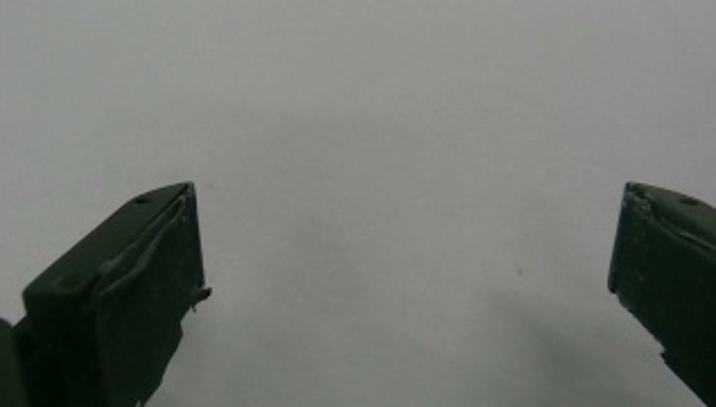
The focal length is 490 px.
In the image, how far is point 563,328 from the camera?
0.404 ft

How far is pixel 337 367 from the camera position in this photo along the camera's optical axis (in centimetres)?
11.7

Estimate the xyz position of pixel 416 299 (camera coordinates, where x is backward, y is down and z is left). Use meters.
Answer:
(-0.126, 0.024, -0.015)

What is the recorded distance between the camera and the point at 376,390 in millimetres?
114

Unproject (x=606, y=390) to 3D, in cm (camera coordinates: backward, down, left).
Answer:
(-11.6, 4.4, -5.8)

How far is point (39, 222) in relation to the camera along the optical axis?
13.3 cm

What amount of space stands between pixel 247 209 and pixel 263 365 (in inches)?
1.70

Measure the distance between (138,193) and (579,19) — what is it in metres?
0.168

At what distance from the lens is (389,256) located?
5.20 inches

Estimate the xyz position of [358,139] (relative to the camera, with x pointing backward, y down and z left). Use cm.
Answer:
(-15.2, -2.0, 0.0)

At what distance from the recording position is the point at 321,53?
17.3 cm

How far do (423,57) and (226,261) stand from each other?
3.85 inches

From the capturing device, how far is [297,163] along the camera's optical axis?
14.7 cm

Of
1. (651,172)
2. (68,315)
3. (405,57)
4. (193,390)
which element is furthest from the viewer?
(405,57)

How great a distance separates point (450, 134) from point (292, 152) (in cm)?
5.0

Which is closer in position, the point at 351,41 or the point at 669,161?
the point at 669,161

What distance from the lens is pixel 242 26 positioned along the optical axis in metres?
0.180

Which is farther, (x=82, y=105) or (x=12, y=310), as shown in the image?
(x=82, y=105)

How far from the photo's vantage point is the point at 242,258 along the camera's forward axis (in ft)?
0.428

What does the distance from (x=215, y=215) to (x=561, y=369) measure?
97 mm

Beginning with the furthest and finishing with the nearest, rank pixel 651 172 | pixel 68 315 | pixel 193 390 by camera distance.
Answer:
pixel 651 172 → pixel 193 390 → pixel 68 315

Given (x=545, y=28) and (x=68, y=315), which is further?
(x=545, y=28)

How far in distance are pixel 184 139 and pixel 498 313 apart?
10.4cm
